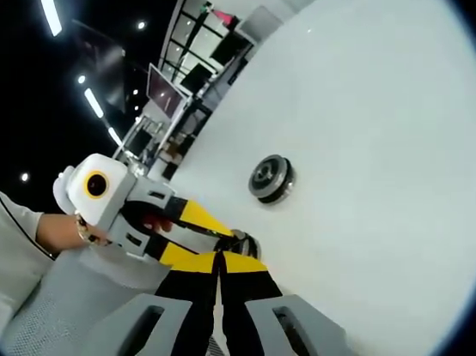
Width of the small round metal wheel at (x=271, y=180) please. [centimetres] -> 4.0 cm, roughly.
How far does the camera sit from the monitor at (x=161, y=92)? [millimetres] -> Approximately 805 mm.
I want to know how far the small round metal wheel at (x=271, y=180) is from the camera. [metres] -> About 0.141 m.
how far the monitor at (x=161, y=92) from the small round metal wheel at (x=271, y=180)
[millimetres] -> The distance is about 819 mm.
